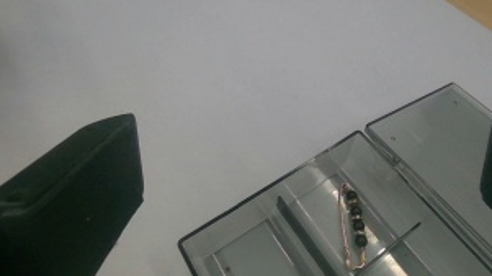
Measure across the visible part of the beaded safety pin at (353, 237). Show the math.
Actual span ≈ 5.4 cm
Endpoints: (346, 183), (358, 268)
Span in pixels = √((358 − 346)² + (268 − 183)²) = 86 px
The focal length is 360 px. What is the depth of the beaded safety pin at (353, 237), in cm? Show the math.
Depth = focal length × actual span / span in pixels = 360 × 5.4 / 86 = 22.6 cm
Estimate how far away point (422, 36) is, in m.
0.343
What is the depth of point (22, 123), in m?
0.271
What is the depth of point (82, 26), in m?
0.339
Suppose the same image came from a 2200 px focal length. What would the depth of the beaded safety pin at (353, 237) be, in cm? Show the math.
Depth = focal length × actual span / span in pixels = 2200 × 5.4 / 86 = 138.1 cm
